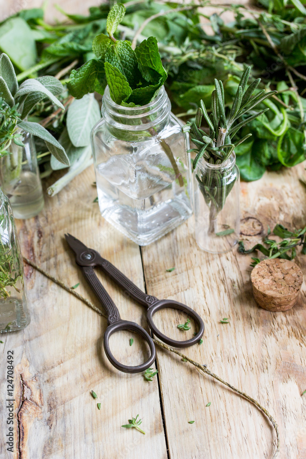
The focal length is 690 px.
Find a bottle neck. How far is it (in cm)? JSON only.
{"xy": [136, 116], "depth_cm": 43.4}
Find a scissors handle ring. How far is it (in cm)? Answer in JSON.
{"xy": [180, 308], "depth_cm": 45.1}
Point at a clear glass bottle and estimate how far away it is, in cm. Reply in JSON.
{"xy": [141, 168], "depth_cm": 45.8}
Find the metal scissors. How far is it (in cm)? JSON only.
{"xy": [137, 294], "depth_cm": 45.7}
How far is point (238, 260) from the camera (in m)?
0.481
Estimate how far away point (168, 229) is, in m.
0.502
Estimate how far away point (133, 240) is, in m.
0.500
